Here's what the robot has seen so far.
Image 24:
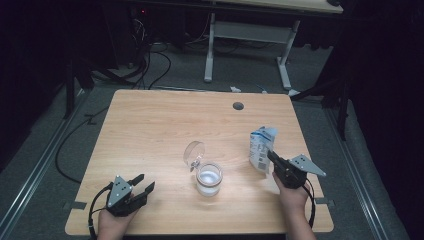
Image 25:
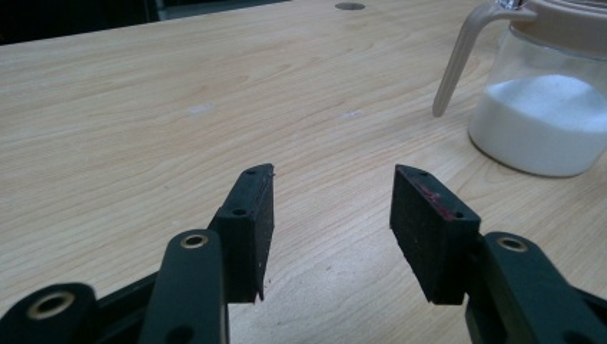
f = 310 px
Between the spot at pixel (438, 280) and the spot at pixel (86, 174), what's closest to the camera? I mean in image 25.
spot at pixel (438, 280)
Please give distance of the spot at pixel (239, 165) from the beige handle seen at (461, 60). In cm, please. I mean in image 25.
15.3
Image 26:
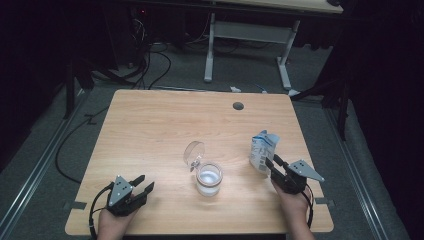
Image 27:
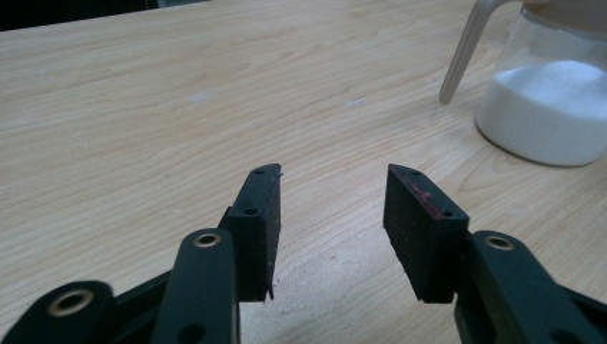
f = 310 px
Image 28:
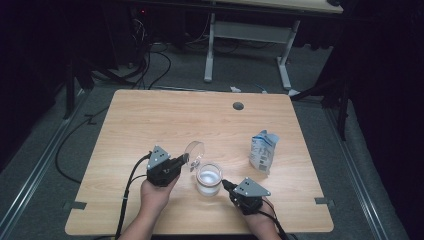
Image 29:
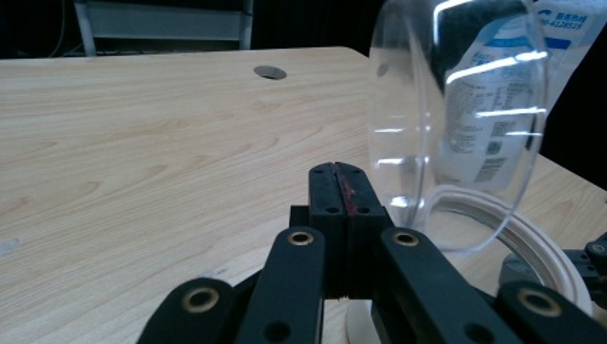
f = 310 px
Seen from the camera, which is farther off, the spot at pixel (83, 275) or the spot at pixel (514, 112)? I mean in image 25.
spot at pixel (514, 112)
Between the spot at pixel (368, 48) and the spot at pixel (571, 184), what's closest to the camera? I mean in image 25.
spot at pixel (571, 184)
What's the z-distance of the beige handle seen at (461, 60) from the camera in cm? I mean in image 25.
18.6
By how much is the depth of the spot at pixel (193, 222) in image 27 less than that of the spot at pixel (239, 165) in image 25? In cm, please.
4.6
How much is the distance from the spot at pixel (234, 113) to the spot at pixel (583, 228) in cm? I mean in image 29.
39.4
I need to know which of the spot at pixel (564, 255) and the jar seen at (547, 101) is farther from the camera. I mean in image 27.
jar seen at (547, 101)
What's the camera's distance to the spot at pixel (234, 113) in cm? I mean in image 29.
35.3
